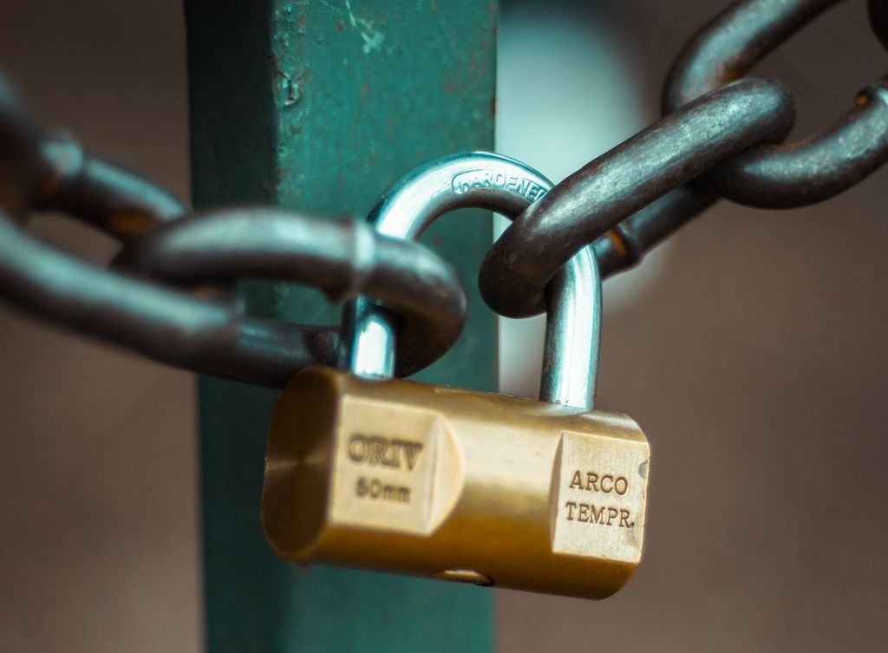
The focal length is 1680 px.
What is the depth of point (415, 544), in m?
0.232
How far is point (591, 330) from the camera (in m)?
0.270
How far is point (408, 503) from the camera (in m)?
0.232
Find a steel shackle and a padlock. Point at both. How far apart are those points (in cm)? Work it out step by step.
Steel shackle: pixel (508, 202), depth ≈ 26.0 cm
Padlock: pixel (460, 440), depth ≈ 23.6 cm
Offset in the image plane ≈ 3.6 cm
Depth offset = 26.0 − 23.6 = 2.4 cm
Straight-line distance = √(offset in the image plane² + depth offset²) = √(3.6² + 2.4²) = 4.3 cm
